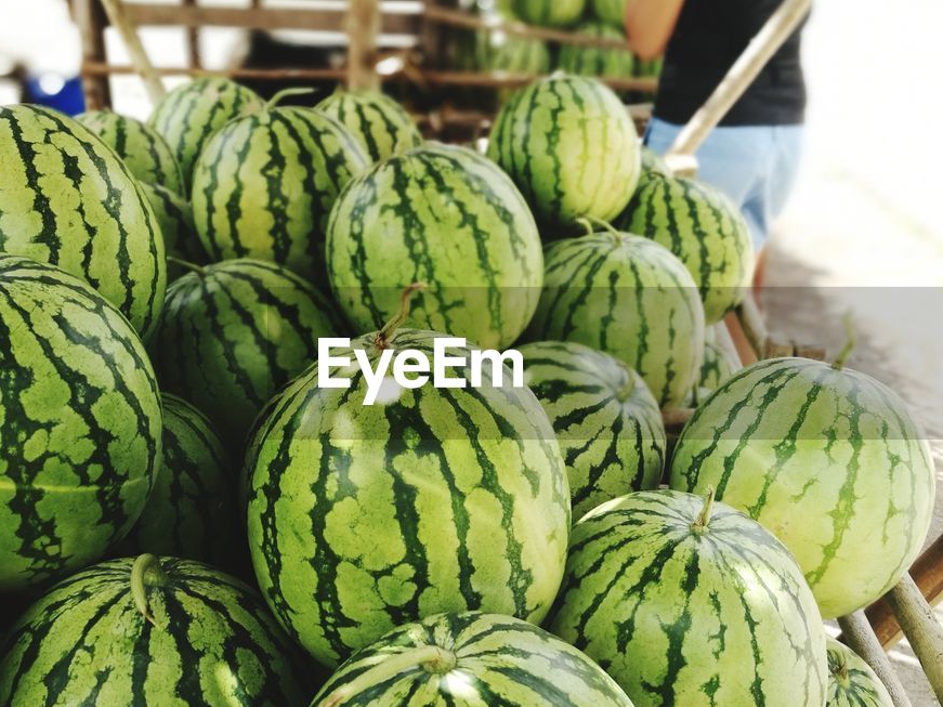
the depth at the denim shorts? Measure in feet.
10.4 ft
